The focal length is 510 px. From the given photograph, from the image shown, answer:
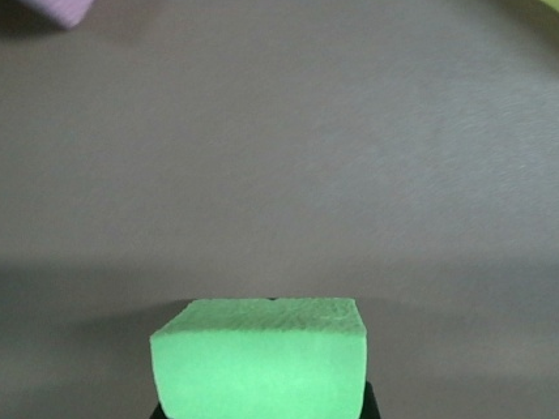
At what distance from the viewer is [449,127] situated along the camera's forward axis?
209 mm

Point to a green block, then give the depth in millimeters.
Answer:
[259, 367], 131 millimeters

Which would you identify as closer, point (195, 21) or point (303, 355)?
point (303, 355)

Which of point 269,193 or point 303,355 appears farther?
point 269,193

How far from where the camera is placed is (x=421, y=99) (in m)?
0.208

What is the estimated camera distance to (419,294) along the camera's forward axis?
0.208 m

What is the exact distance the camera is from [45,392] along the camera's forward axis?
0.670 feet

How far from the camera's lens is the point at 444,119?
8.21 inches

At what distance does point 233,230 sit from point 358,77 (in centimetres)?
8.1

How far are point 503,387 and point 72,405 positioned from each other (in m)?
0.179

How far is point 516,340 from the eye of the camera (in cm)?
20.9

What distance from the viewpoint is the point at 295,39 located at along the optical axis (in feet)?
0.680

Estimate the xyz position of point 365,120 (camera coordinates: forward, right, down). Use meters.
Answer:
(0.207, 0.035, -0.037)

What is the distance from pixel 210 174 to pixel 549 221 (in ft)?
0.471

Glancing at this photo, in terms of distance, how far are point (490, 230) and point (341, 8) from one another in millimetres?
111

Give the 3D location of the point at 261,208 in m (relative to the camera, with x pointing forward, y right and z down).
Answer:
(0.206, -0.007, 0.000)

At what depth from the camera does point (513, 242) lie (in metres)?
0.208

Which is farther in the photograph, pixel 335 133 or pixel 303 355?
pixel 335 133
